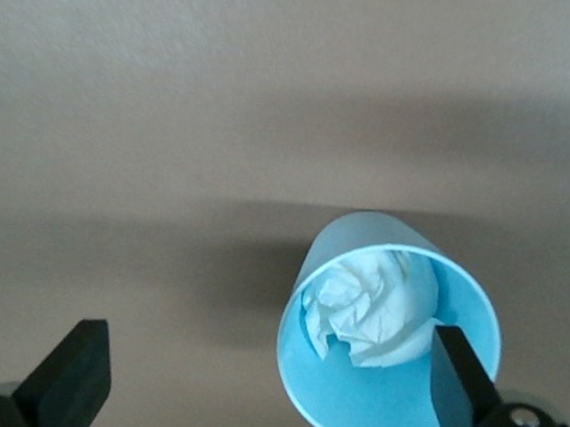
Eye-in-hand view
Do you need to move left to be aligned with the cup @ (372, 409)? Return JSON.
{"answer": false}

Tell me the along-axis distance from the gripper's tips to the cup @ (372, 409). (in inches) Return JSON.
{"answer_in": 1.5}

